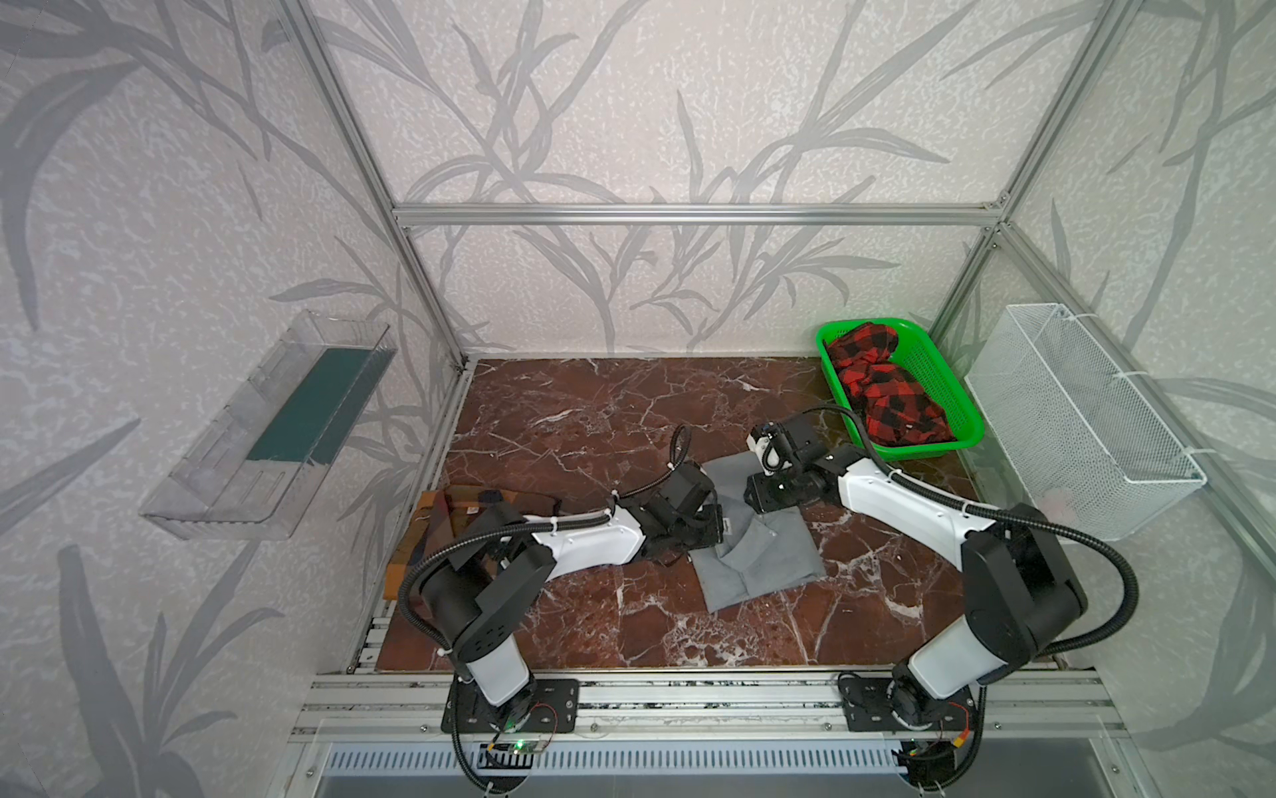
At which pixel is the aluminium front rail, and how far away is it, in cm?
(611, 705), 76.7 cm
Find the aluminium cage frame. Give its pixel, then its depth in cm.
(407, 216), 96.2 cm
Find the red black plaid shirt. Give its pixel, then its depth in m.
(892, 407), 1.062 m
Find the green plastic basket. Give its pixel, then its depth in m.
(918, 354), 1.177 m
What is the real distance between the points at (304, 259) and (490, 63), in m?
0.429
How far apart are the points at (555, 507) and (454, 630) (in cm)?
51.4
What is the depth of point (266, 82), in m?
0.696
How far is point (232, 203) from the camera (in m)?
0.641
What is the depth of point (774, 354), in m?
1.278
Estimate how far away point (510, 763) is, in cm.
73.8
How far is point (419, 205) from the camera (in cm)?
96.9
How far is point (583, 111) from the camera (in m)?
0.847
